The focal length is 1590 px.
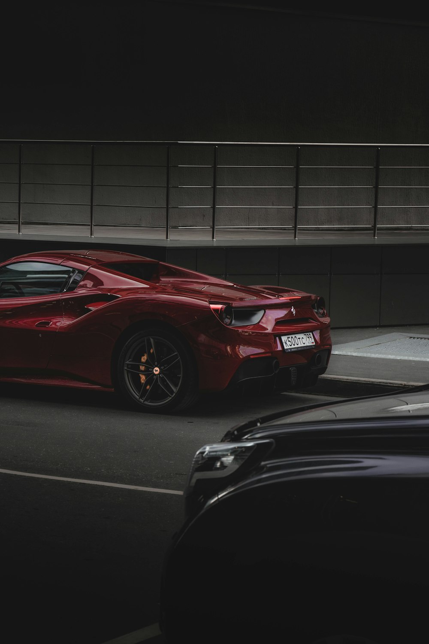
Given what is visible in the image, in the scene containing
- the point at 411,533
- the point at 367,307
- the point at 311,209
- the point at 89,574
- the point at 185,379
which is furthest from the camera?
the point at 311,209

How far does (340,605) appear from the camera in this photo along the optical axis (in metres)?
4.25

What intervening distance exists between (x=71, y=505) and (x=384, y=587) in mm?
5071

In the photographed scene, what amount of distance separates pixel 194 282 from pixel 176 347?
1815mm

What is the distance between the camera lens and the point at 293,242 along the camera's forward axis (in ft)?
71.3

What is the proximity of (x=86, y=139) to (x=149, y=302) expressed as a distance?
48.3 feet

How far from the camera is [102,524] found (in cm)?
850

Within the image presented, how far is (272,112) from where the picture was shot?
27.8 meters

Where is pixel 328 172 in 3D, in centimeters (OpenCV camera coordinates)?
(201, -264, 2817)

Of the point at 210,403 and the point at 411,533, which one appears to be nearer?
the point at 411,533

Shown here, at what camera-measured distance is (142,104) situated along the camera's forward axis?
2724 centimetres

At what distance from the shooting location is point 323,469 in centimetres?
458

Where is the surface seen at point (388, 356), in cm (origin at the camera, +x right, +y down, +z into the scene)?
(195, 39, 1795)

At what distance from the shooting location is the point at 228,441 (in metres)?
5.59

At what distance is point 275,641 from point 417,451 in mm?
663

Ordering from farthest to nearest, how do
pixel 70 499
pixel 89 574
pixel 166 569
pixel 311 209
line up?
pixel 311 209, pixel 70 499, pixel 89 574, pixel 166 569

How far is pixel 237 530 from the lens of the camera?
4628 millimetres

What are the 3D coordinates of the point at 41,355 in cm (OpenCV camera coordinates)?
(-153, 29, 1414)

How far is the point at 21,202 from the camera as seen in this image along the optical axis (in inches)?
998

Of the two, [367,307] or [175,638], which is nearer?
[175,638]

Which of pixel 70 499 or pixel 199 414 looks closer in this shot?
pixel 70 499

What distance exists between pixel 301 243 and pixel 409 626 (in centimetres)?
1760

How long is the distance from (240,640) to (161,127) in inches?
912
